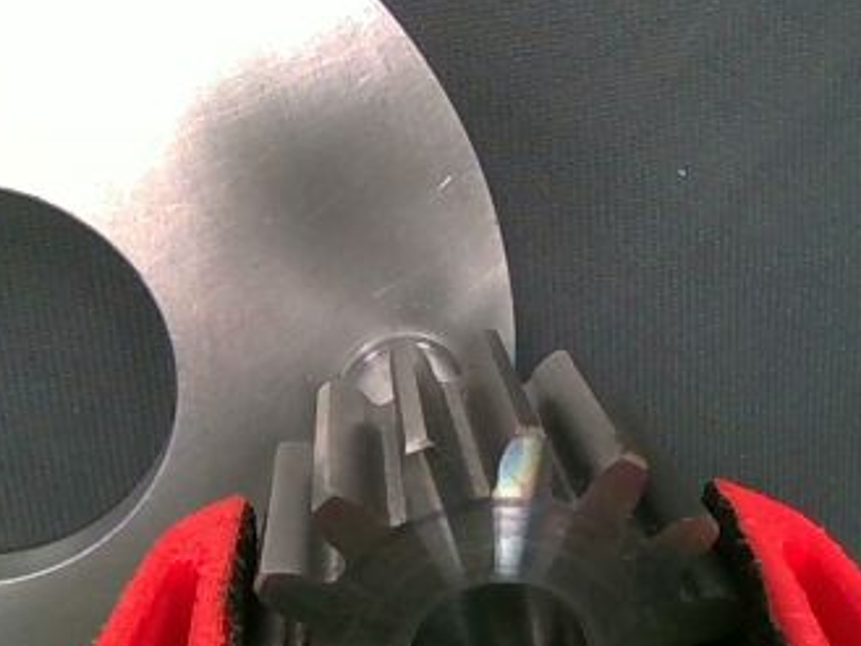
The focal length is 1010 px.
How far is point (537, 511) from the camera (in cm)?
8.1
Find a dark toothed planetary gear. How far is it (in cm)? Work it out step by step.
Pixel: (493, 595)
Edge pixels: (257, 587), (735, 617)
Apparent size = sqrt((735 - 257)^2 + (617 - 587)^2) = 479 px
True size ≈ 4.0 cm
Depth = focal length * true size / apparent size = 1010 * 4.0 / 479 = 8.4 cm
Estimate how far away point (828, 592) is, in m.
0.079
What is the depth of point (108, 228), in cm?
12.3
